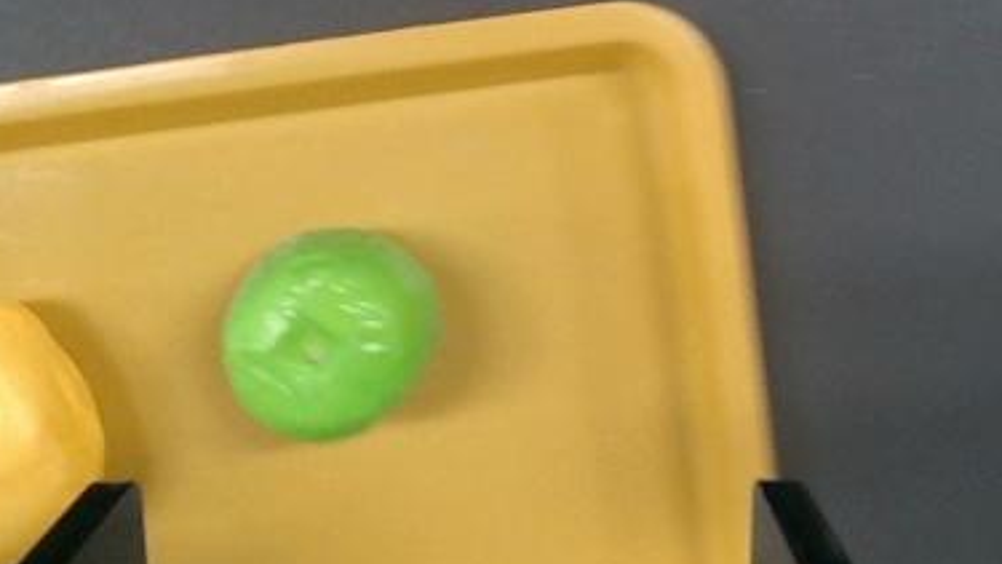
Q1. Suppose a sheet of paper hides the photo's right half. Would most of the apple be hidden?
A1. no

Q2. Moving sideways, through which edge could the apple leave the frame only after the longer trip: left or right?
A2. right

